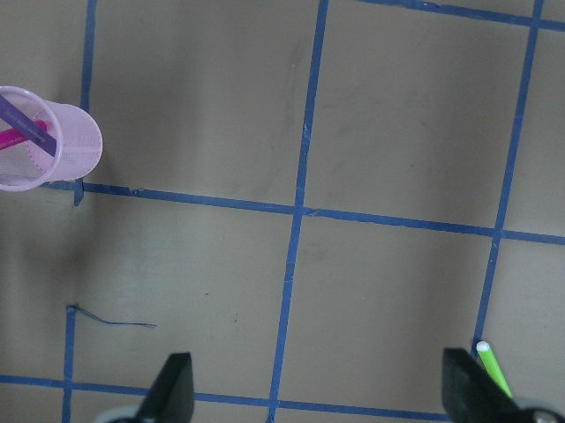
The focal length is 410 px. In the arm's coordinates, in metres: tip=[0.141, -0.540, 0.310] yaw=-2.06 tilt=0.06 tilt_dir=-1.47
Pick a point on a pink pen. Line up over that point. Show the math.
Pink pen: pixel (11, 137)
Spot straight below the gripper: (283, 243)
Gap right in the picture ≈ -0.245 m
Gap up in the picture ≈ 0.118 m
Picture right, in the arm's axes = (cos(yaw), sin(yaw)) = (cos(-2.06), sin(-2.06)) = (-0.470, -0.883)
Picture up, in the arm's axes = (-sin(yaw), cos(yaw)) = (0.883, -0.470)
Move = gap right · picture right + gap up · picture up = -0.245 · (-0.470, -0.883) + 0.118 · (0.883, -0.470) = (0.219, 0.161) m
New position = tip + move = (0.141, -0.540) + (0.219, 0.161) = (0.360, -0.379) m
Distance to move = √(0.219² + 0.161²) = 0.272 m
Lined up to begin with (within 0.02 m)? 0.272 ≥ 0.02, so no
